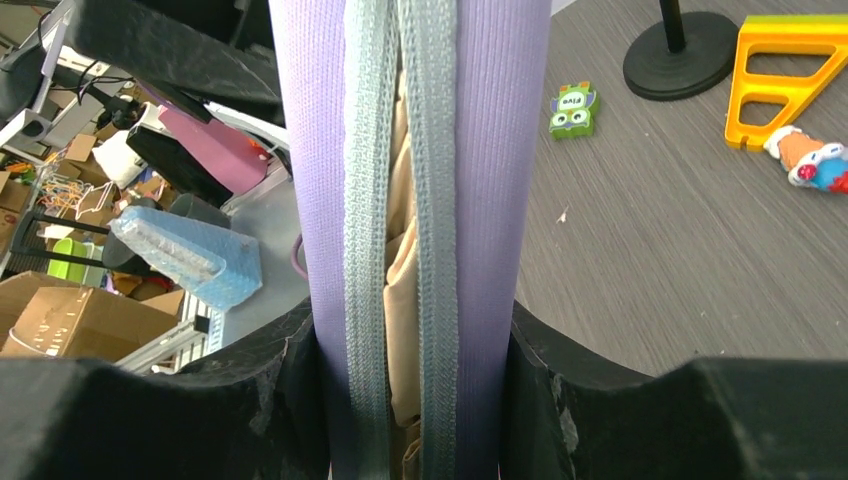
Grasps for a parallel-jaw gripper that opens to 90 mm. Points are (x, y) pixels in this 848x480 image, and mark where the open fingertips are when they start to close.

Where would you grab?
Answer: [[546, 112], [612, 105]]

